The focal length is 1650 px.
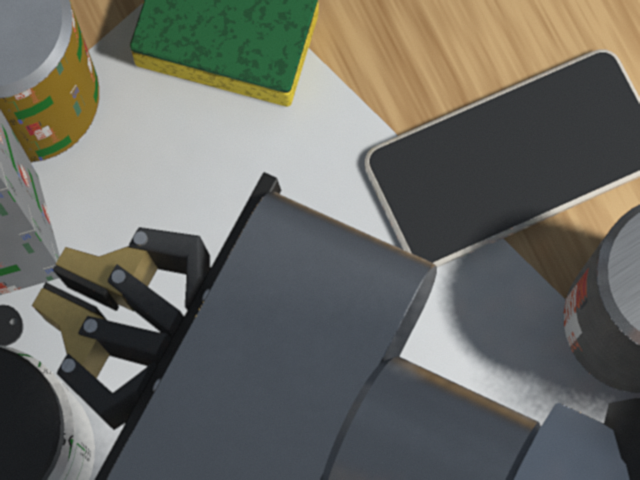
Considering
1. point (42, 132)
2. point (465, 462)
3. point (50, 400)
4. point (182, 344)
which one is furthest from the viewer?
point (42, 132)

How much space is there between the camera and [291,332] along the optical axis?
539 millimetres

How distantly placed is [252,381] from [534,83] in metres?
0.372

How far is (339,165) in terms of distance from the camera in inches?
33.68

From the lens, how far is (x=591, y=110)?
85.5 centimetres

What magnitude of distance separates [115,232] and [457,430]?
372 millimetres

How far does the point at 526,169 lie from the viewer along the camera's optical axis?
84.7 centimetres

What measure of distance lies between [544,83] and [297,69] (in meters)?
0.129

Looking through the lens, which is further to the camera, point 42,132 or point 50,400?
point 42,132

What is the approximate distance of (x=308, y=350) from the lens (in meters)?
0.536

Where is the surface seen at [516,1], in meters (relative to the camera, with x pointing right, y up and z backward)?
(0.104, 0.127, -0.878)

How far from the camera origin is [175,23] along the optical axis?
0.843 meters

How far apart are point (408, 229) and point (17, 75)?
214mm

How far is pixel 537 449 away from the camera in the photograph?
49.9cm

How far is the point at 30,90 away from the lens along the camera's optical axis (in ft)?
2.481

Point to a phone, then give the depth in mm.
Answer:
[510,159], 848 mm

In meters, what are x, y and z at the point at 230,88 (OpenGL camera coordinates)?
(-0.046, 0.079, -0.857)

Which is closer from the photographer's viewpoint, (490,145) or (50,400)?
(50,400)
